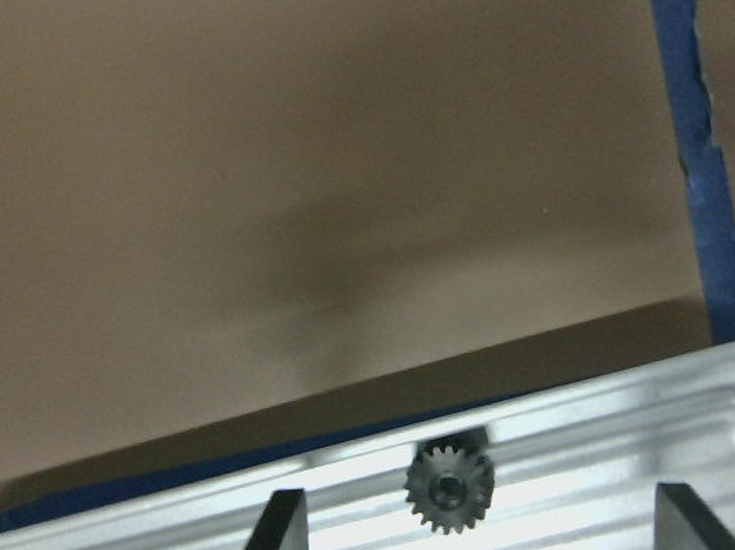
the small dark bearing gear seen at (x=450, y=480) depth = 15.8 centimeters
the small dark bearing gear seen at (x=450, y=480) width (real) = 2.0 centimeters
